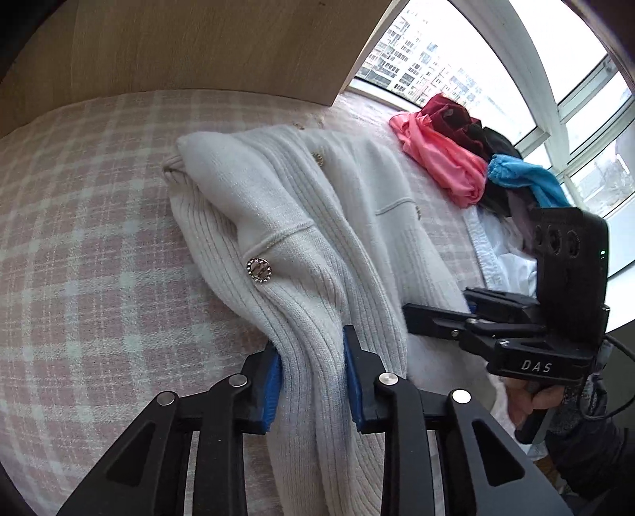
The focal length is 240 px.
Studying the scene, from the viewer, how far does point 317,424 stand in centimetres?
9.4

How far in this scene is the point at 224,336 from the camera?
142 mm

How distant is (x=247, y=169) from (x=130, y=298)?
4.40 inches

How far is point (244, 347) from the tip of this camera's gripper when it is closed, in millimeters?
49

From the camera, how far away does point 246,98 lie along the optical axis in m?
0.247

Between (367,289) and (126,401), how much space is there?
16.4 cm

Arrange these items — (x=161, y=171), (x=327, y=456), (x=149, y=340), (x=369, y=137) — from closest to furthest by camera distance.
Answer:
1. (x=327, y=456)
2. (x=149, y=340)
3. (x=161, y=171)
4. (x=369, y=137)

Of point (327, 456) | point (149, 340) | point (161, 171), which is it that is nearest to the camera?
point (327, 456)

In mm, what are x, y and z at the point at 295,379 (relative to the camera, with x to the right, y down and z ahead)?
(-9, 48, 99)

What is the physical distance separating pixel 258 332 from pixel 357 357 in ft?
0.260

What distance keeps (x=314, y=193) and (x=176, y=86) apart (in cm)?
27.4

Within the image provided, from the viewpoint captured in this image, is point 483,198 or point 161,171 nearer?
point 161,171

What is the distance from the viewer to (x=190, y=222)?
0.128m

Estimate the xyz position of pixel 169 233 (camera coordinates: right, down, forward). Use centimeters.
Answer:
(-10.4, -2.5, 15.2)

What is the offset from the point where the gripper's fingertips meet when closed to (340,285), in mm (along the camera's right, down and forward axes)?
(13, -27, -9)

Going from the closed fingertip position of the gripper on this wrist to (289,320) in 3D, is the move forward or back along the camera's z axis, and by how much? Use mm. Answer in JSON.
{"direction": "back", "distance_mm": 24}

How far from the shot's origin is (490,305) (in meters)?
0.168

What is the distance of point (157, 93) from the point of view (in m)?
0.194

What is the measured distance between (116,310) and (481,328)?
0.240 meters

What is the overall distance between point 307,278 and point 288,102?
11.30 inches

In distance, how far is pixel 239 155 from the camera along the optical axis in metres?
0.131

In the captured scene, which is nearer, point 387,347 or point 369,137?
point 387,347

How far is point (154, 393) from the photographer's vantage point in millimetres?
110

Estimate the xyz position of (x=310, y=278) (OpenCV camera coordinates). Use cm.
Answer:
(-0.2, 0.4, 11.4)

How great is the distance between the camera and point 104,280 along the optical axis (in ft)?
0.395

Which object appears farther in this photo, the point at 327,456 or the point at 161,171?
the point at 161,171

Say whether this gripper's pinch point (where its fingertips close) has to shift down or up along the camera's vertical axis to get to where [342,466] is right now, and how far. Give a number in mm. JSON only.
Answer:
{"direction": "down", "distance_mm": 61}
